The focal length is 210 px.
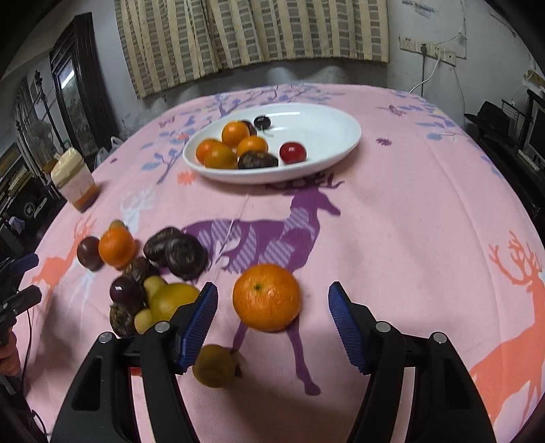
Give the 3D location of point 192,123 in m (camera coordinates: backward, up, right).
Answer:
(-0.442, 0.270, -0.202)

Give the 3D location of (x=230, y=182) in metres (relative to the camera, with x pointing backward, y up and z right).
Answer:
(-0.214, 0.053, -0.046)

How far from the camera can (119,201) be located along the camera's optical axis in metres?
0.276

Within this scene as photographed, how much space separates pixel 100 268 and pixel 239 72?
3.580 feet

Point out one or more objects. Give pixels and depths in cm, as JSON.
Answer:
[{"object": "small brownish fruit", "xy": [215, 366], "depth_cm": 10.0}, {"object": "white oval plate", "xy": [324, 136], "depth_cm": 28.4}]

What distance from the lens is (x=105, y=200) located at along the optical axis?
0.290 metres

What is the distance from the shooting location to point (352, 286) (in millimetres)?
140

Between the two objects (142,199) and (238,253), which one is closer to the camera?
(238,253)

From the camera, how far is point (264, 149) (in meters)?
0.235

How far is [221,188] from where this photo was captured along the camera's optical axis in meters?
0.239

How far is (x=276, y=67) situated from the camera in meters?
0.806

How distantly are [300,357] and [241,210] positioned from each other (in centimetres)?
14.6

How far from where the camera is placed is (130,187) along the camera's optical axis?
0.295 metres

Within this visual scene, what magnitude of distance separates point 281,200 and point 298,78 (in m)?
0.970

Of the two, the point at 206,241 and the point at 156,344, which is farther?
the point at 206,241

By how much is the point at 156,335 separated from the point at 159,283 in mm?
92

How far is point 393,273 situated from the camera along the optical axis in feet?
0.454

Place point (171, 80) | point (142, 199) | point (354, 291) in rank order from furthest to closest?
point (171, 80) → point (142, 199) → point (354, 291)
